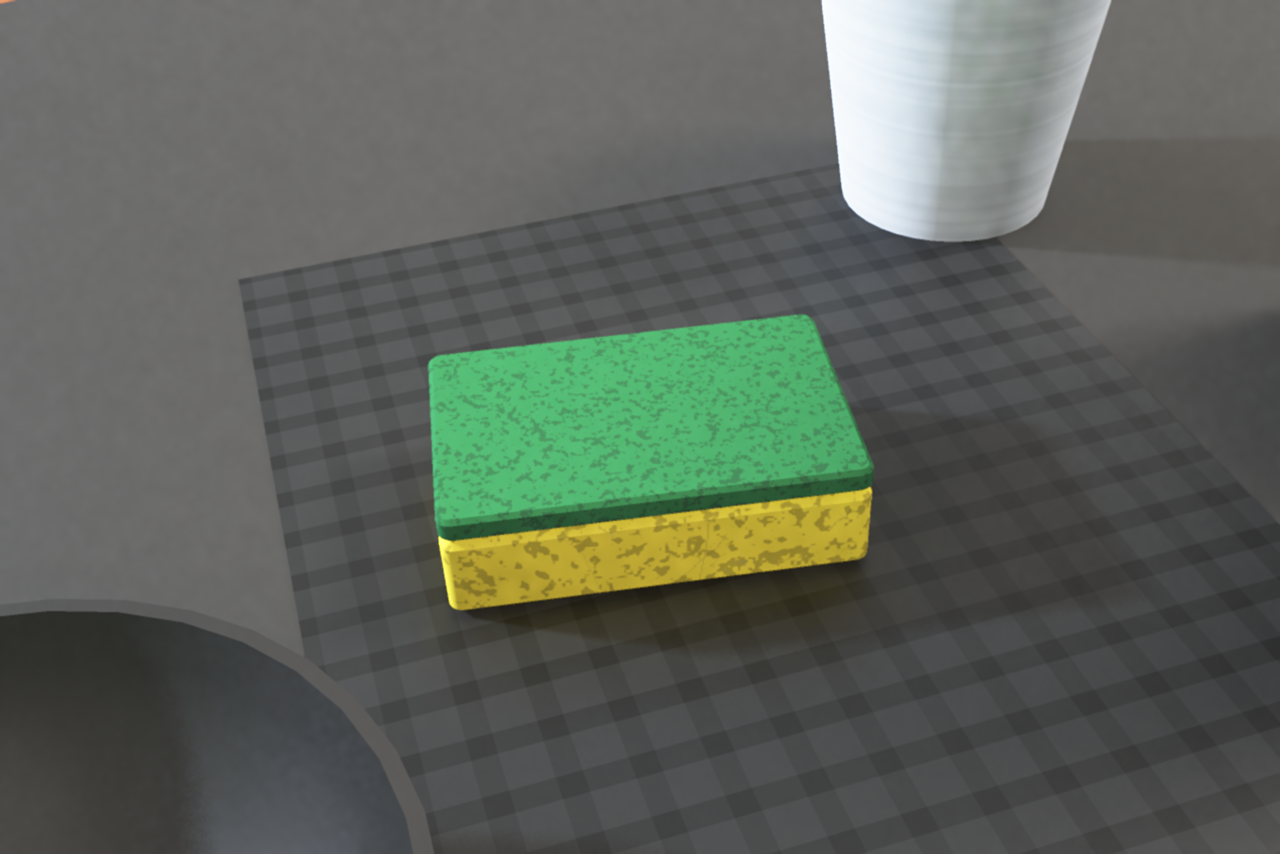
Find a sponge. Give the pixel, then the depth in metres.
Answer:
(643,461), 0.307 metres

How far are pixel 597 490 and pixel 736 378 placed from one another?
48mm

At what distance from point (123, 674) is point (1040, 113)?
0.275 meters

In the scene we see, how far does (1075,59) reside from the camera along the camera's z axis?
38.7cm

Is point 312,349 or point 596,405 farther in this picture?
point 312,349

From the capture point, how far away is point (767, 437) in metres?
0.311

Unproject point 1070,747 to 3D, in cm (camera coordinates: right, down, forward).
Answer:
(8.3, 6.2, 27.8)

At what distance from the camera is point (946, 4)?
366mm

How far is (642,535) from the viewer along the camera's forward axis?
304 mm

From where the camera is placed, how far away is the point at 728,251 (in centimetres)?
42.1

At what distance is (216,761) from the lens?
0.256 meters

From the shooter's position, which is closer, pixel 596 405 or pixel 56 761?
pixel 56 761

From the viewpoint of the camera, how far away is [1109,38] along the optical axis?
524 millimetres

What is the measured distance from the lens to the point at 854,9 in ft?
1.262

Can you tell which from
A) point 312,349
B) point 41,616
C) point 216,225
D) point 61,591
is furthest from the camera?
point 216,225

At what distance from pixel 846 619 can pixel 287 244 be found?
8.64 inches

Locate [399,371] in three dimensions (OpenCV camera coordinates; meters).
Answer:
(-0.064, -0.015, 0.382)

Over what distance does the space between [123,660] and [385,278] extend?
7.09 inches
